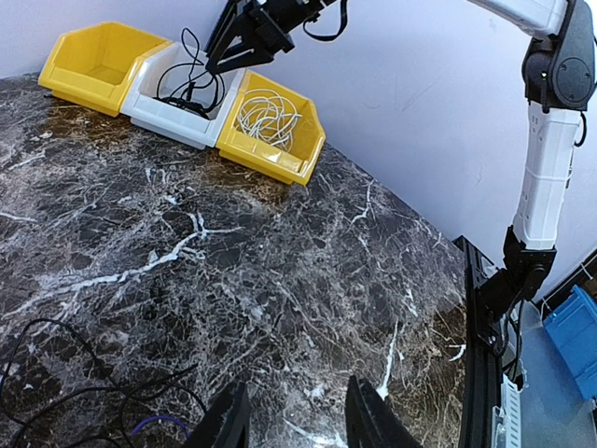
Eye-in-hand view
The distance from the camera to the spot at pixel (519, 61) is 0.445 meters.
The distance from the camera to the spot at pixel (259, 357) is 0.225 meters.
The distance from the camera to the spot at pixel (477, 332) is 0.379 meters.
